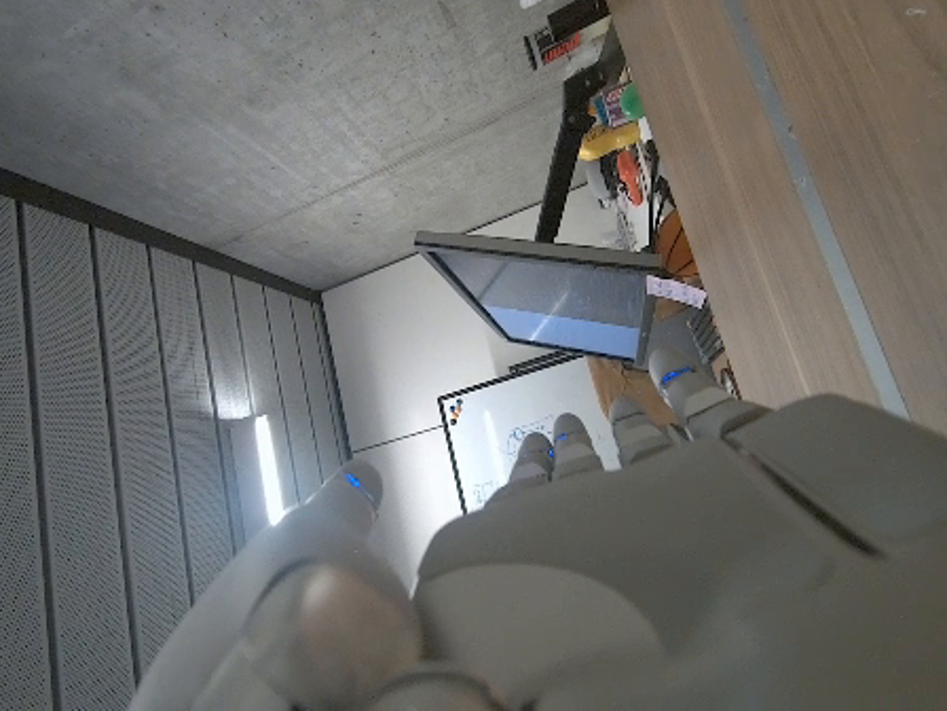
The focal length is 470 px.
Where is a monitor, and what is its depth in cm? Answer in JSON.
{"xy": [556, 295], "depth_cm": 80.6}
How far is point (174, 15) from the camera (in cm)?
105.3
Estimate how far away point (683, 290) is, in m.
0.664
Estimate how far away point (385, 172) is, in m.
1.814
